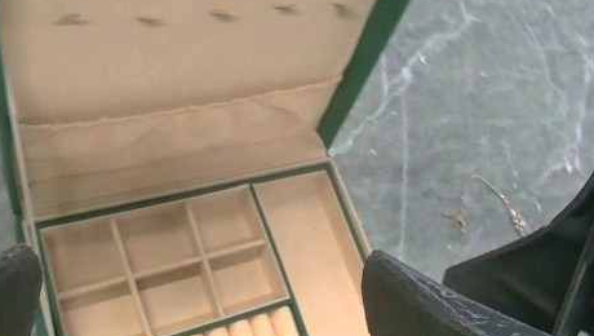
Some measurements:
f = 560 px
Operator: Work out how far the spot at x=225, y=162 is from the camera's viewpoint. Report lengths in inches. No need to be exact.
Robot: Roughly 15in
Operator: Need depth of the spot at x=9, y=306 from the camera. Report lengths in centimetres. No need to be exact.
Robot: Roughly 12cm
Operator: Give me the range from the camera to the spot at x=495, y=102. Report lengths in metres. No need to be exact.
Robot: Roughly 0.63m
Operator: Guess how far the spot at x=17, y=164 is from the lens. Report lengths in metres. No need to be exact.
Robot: Roughly 0.27m
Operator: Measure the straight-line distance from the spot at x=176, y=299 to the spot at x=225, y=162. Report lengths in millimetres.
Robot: Roughly 100mm
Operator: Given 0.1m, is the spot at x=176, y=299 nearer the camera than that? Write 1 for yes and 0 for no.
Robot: 0
